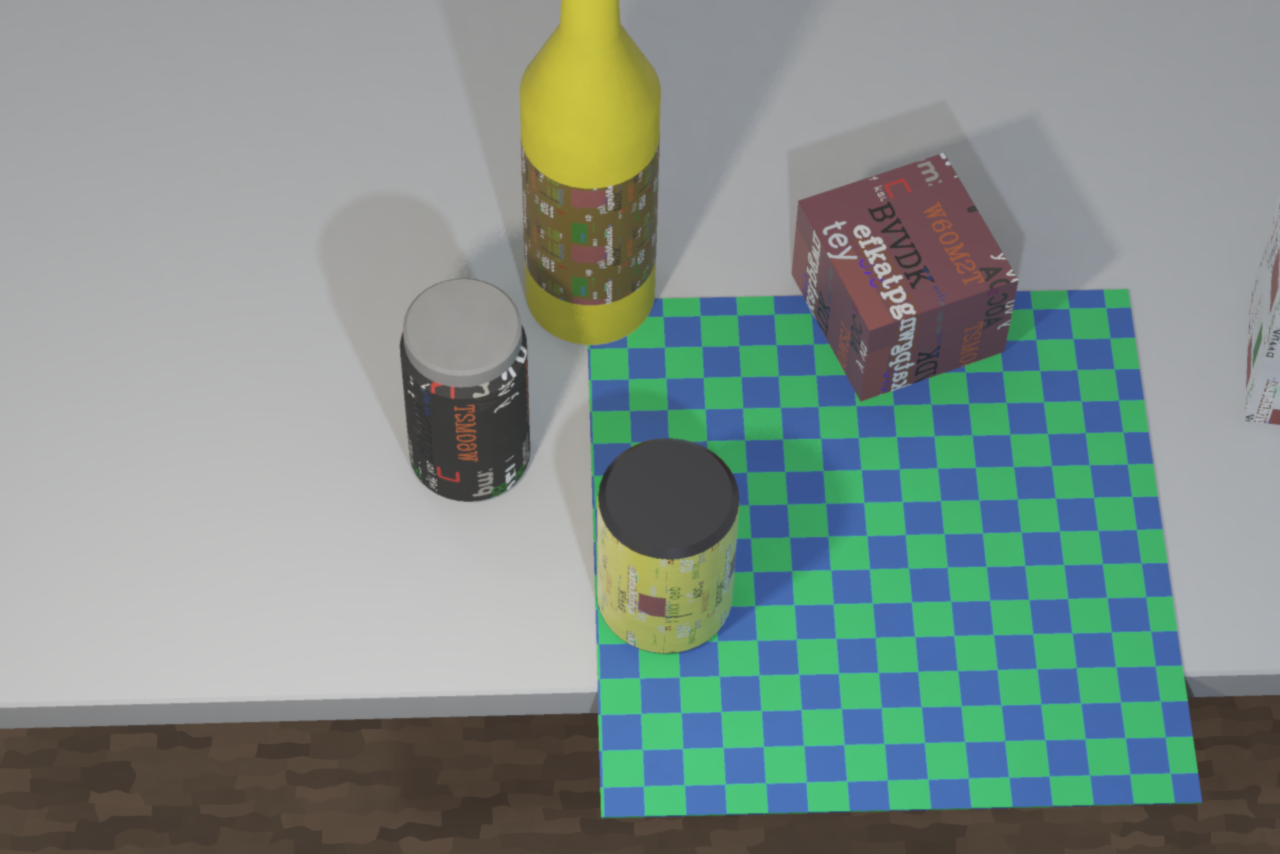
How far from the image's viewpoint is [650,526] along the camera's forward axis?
1.622 metres

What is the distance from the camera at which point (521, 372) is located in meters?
1.679

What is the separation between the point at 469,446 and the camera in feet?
5.589

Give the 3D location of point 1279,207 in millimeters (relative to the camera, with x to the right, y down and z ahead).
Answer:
(359, -123, 1757)

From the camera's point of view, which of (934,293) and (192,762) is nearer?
(934,293)

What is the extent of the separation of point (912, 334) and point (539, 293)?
215mm

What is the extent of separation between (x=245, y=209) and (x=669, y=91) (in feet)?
0.884

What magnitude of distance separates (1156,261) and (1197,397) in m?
0.097

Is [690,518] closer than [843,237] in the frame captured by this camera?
Yes

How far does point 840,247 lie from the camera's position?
176.4 cm

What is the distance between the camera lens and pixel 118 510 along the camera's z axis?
1753mm

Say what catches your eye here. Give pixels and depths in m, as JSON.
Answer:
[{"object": "can", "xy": [666, 544], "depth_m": 1.616}]

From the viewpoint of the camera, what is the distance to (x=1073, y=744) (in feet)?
5.511

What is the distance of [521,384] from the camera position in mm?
1688

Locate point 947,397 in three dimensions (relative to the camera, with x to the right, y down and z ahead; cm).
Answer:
(17.7, -1.7, 179.9)

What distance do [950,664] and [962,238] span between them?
0.802 ft

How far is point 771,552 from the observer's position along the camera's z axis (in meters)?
1.742

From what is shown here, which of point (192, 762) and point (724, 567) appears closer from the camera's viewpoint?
point (724, 567)
